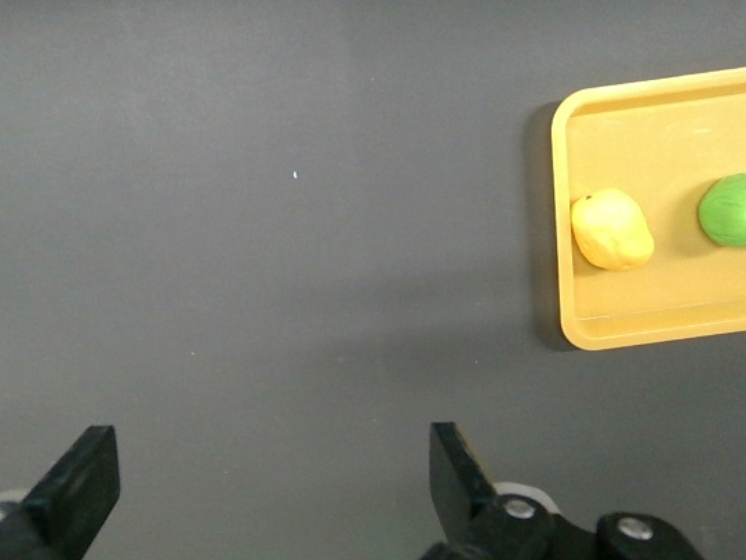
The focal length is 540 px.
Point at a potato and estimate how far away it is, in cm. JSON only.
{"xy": [611, 229], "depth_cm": 50.6}
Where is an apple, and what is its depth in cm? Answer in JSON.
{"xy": [726, 210], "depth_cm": 52.0}
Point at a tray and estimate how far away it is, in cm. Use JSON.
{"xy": [636, 320], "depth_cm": 56.7}
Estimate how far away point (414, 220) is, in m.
0.553
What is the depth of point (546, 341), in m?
0.578
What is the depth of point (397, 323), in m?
0.573
